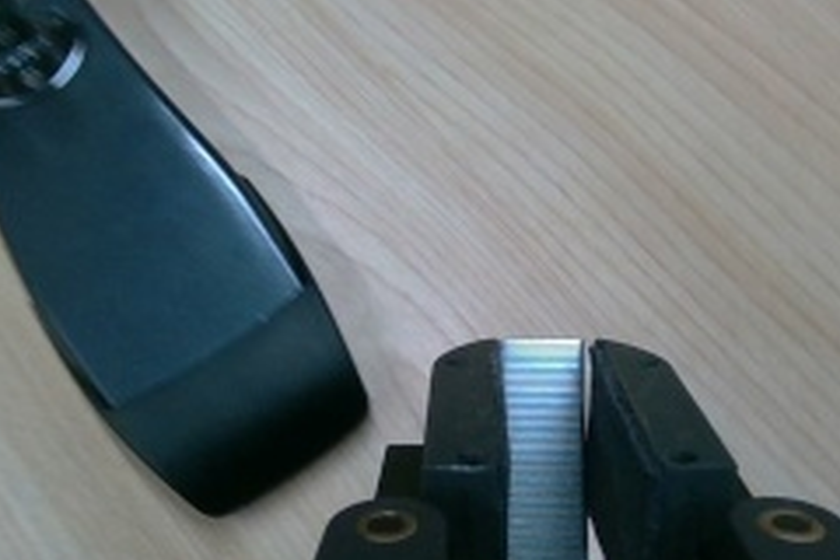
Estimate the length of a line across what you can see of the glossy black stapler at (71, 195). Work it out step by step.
True span ≈ 4.3 cm
Opposite edges: (6, 240), (184, 121)
Span in the image = √((184 - 6)² + (240 - 121)²) = 214 px
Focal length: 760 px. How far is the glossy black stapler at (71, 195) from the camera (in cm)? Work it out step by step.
Depth = focal length × true span / span in the image = 760 × 4.3 / 214 = 15.3 cm
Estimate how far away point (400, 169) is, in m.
0.179
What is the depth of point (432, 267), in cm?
17.2
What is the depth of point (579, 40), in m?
0.194
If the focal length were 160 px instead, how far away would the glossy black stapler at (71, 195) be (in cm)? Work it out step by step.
Depth = focal length × true span / span in the image = 160 × 4.3 / 214 = 3.2 cm
